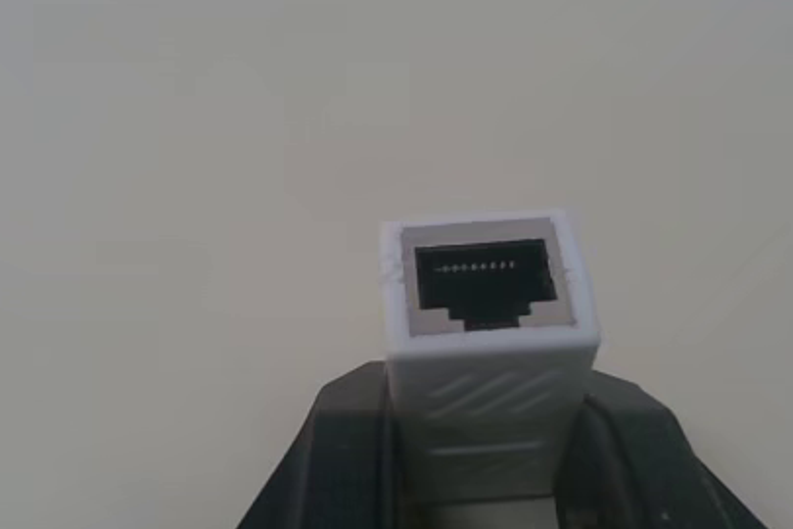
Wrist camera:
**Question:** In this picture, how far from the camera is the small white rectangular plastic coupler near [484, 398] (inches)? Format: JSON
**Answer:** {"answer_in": 3.1}

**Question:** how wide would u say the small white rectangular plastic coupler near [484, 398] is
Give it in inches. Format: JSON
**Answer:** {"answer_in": 0.8}

